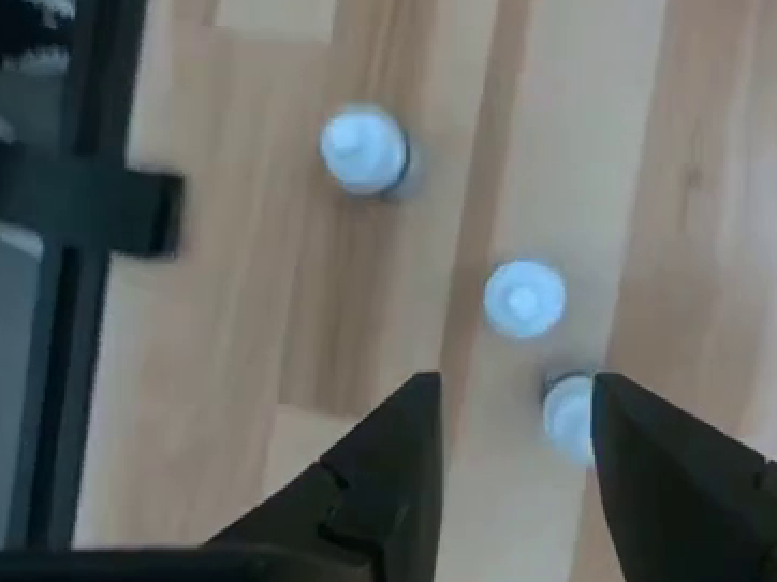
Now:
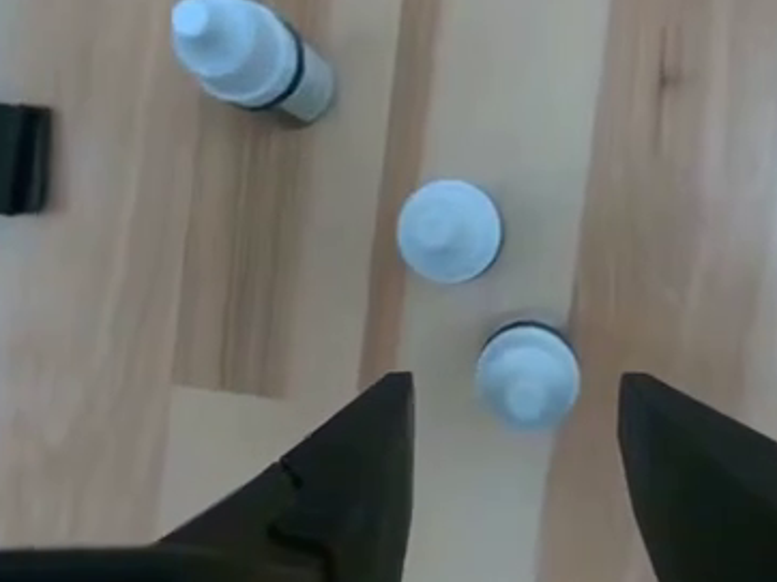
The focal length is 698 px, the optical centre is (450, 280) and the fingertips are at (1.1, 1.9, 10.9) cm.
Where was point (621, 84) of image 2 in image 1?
[654, 177]
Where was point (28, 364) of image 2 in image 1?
[152, 381]
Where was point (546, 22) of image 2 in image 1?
[597, 126]
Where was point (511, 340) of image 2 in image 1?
[566, 387]
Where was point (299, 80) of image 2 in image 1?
[405, 171]
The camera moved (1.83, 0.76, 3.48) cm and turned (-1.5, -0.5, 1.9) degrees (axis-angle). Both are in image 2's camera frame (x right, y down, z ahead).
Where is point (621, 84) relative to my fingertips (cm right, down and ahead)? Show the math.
Match in image 1: (654, 177)
Lens distortion: small
Without the rotation = (654, 177) rotated by (1.5, 0.5, -1.9) degrees = (658, 151)
Disparity in y = 151 − 84 = 67 px
Pixels from centre = 151 − 280 = -129 px
Depth = (focal length × move down − pixels from centre × move ahead) ÷ disparity = (698 × 0.76 − (-129) × 3.48) ÷ 67 = (530.48 − (-448.92)) ÷ 67 = 979.4 ÷ 67 = 14.6 cm
Right of the camera = (x − centre x) × depth ÷ focal length = (621 − 450) × 14.6 ÷ 698 = 3.6 cm
Down from the camera = (y − centre y) × depth ÷ focal length = (84 − 280) × 14.6 ÷ 698 = -4.1 cm
From the fingertips = (right, down, depth) − fingertips = (3.6, -4.1, 14.6) − (1.1, 1.9, 10.9) = (2.5, -6.0, 3.7) cm
If I closed now, would that point be between the fingertips? no
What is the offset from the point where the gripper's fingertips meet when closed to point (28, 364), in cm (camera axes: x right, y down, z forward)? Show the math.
Match in image 1: (152, 381)
Lens distortion: small
Without the rotation = (152, 381) rotated by (1.5, 0.5, -1.9) degrees = (163, 372)
Disparity in x = 163 − 28 = 135 px
Pixels from centre = 163 − 450 = -287 px
Depth = (focal length × move right − pixels from centre × move ahead) ÷ disparity = (698 × 1.83 − (-287) × 3.48) ÷ 135 = (1277.34 − (-998.76)) ÷ 135 = 2276.1 ÷ 135 = 16.9 cm
Right of the camera = (x − centre x) × depth ÷ focal length = (28 − 450) × 16.9 ÷ 698 = -10.2 cm
Down from the camera = (y − centre y) × depth ÷ focal length = (364 − 280) × 16.9 ÷ 698 = 2.0 cm
From the fingertips = (right, down, depth) − fingertips = (-10.2, 2.0, 16.9) − (1.1, 1.9, 10.9) = (-11.3, 0.1, 6.0) cm
If I closed now, would that point be between the fingertips? no
